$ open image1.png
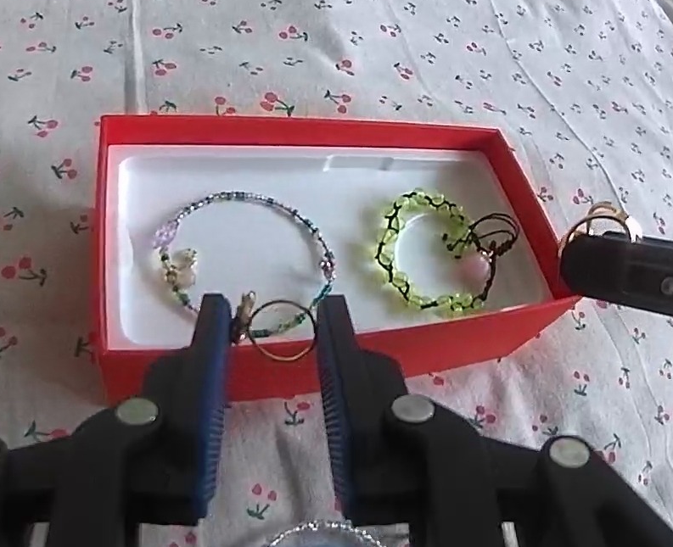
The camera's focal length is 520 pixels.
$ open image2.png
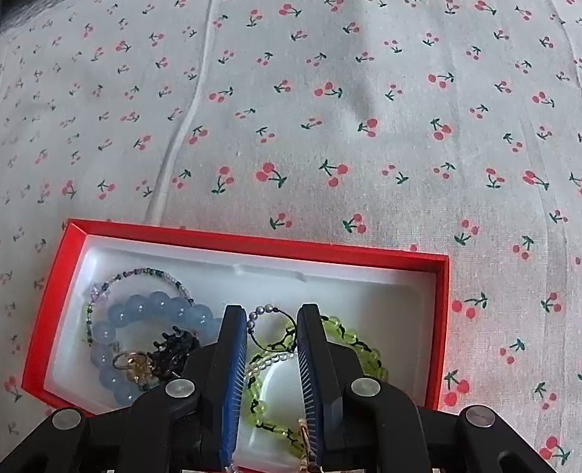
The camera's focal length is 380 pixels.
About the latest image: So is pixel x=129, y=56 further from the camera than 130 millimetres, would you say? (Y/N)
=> Y
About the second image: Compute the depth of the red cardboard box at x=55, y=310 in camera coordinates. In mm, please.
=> ~158 millimetres
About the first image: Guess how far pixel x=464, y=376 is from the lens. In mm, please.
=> ~224 millimetres
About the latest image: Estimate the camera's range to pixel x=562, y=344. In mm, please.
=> ~148 millimetres
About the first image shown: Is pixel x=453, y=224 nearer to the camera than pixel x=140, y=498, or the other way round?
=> Pixel x=140, y=498
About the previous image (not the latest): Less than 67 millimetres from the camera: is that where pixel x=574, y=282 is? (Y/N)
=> N
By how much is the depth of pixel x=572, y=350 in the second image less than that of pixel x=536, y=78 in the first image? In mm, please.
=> 234 millimetres
